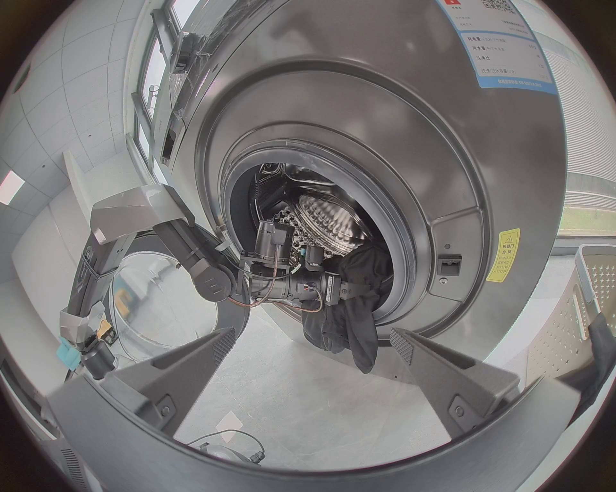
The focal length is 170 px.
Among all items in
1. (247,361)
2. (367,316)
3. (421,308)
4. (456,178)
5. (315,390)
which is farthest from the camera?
(247,361)

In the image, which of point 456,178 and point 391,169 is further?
point 391,169

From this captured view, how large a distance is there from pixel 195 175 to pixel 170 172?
0.15 metres

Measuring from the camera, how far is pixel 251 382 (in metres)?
0.53

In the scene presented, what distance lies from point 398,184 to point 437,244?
0.06 meters

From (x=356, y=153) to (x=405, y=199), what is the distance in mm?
54

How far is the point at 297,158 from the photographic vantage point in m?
0.14

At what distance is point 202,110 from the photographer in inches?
5.96

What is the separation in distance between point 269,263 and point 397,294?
0.17 m

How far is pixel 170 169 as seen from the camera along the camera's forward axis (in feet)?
1.00

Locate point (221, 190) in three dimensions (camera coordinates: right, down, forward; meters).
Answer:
(-0.141, -0.092, 0.246)

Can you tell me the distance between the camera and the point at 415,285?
0.16 meters

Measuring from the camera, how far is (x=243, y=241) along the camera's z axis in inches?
13.09

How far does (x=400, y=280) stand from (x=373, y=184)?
0.357ft

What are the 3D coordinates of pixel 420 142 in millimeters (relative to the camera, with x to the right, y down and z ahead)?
(75, -69, 87)

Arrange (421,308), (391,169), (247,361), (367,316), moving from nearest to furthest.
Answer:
(391,169)
(421,308)
(367,316)
(247,361)

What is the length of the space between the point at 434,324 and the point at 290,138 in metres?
0.28

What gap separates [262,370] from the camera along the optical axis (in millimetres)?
568

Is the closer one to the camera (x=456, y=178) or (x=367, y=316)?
(x=456, y=178)

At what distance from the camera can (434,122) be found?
0.237 feet

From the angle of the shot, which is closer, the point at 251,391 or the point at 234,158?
the point at 234,158

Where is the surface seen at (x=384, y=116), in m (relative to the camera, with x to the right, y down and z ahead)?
(0.051, -0.088, 0.089)

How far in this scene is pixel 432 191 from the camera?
0.339 feet
